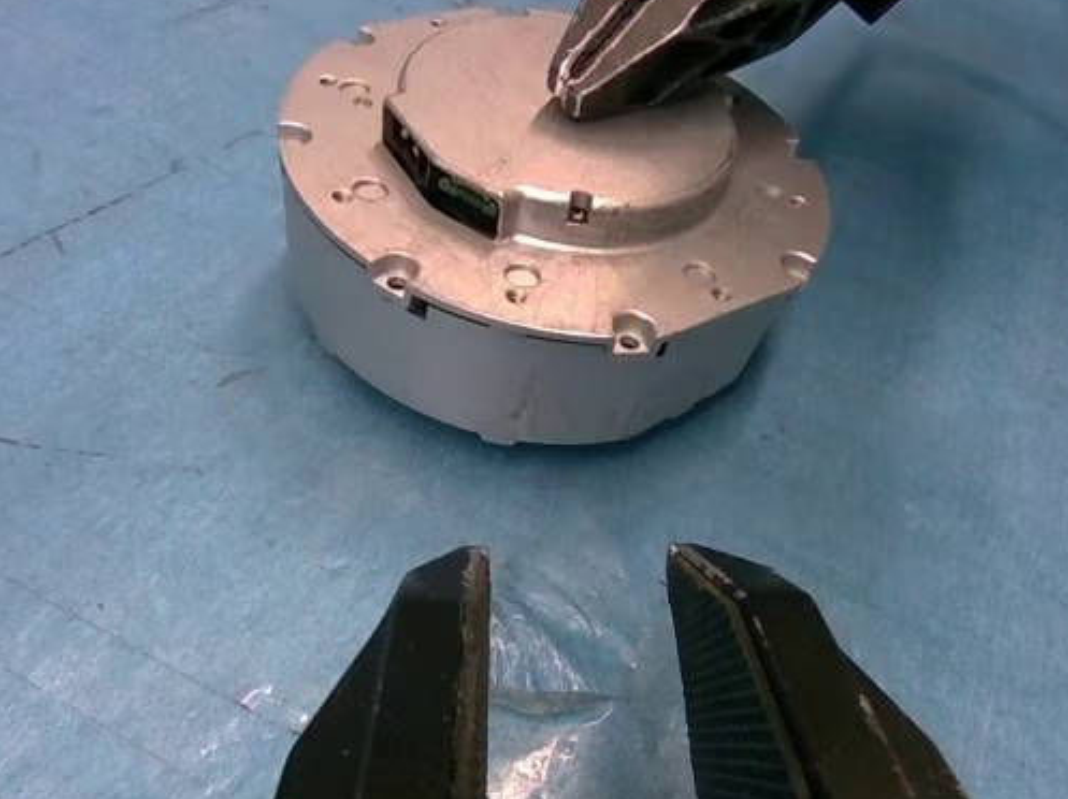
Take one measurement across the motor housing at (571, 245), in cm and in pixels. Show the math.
Physical size ≈ 8.8 cm
Edge pixels: (280, 130), (772, 324)
Apparent size = sqrt((772 - 280)^2 + (324 - 130)^2) = 529 px
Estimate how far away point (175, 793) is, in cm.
11.2
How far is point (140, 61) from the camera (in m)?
0.21
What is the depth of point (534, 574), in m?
0.14
